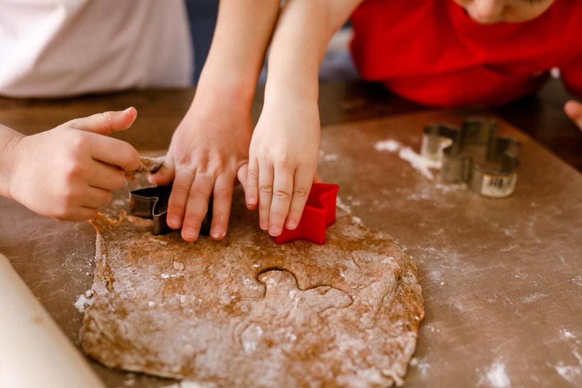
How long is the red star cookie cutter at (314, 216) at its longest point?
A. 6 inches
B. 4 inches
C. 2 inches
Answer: C
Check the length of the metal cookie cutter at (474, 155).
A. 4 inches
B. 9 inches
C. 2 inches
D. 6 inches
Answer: A
